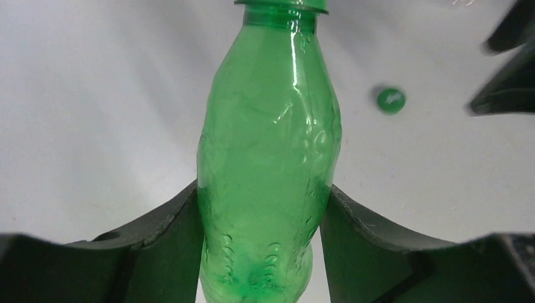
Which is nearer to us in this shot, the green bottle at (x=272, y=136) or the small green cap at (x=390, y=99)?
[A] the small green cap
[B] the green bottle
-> [B] the green bottle
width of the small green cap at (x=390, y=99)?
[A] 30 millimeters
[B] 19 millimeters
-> [A] 30 millimeters
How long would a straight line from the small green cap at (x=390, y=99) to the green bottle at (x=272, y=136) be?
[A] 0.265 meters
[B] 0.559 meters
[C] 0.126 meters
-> [A] 0.265 meters
